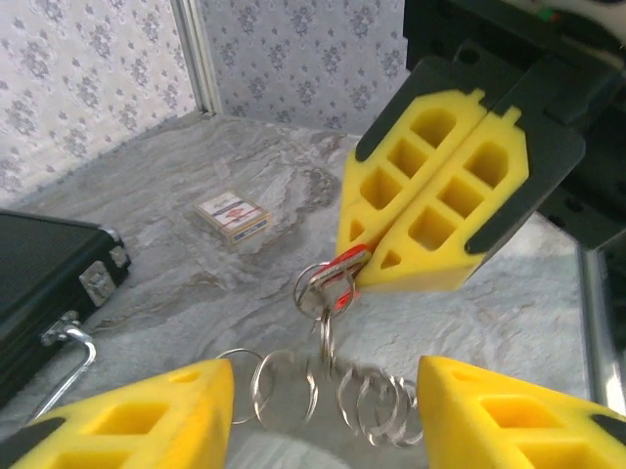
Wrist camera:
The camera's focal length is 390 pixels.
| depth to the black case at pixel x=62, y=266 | 34 cm |
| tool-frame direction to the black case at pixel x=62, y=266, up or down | Down |
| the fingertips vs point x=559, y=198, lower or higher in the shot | Lower |
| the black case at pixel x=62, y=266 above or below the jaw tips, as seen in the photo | Above |
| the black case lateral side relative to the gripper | Left |
